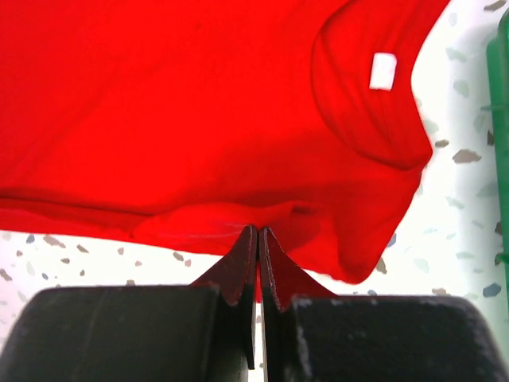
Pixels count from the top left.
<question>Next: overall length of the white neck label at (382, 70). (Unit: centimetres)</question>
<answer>End to end, the white neck label at (382, 70) spans about 2.8 cm.</answer>
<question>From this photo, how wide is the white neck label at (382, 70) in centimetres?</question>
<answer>Edge to edge, the white neck label at (382, 70) spans 1.8 cm.</answer>
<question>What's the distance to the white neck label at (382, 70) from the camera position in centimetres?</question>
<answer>The white neck label at (382, 70) appears at a camera distance of 24.0 cm.</answer>
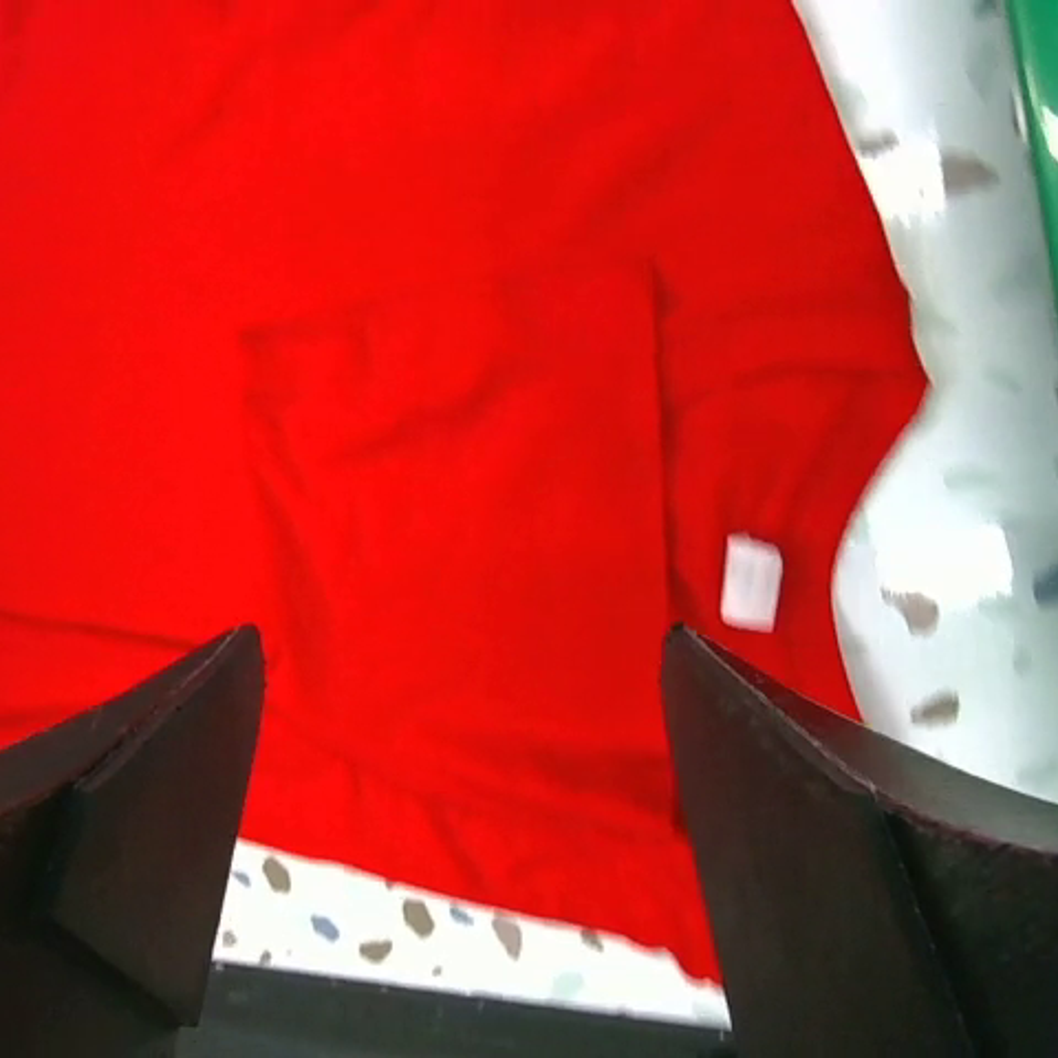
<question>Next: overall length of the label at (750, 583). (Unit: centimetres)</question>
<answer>End to end, the label at (750, 583) spans about 3.0 cm.</answer>
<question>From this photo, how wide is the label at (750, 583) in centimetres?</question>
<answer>Edge to edge, the label at (750, 583) spans 1.7 cm.</answer>
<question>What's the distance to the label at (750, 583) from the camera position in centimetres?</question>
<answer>The label at (750, 583) appears at a camera distance of 28.6 cm.</answer>
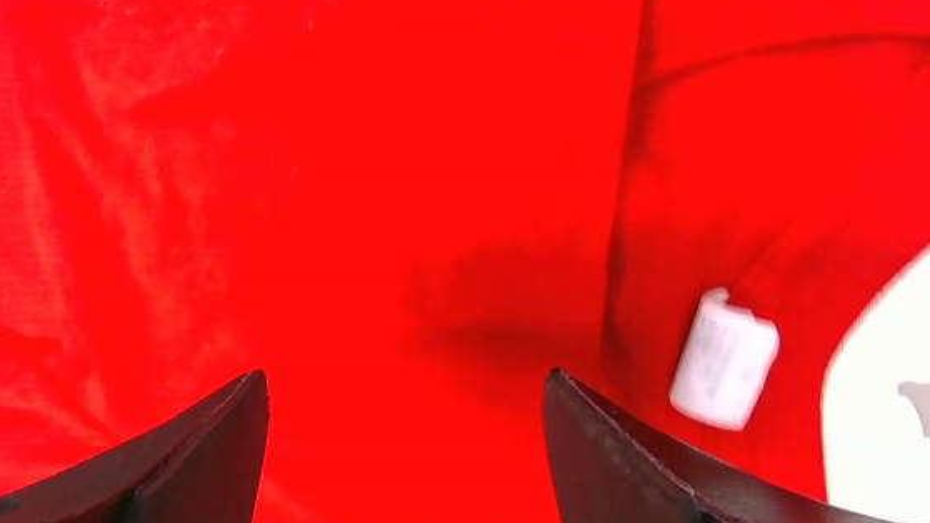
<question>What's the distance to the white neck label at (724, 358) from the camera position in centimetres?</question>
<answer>The white neck label at (724, 358) appears at a camera distance of 14.5 cm.</answer>
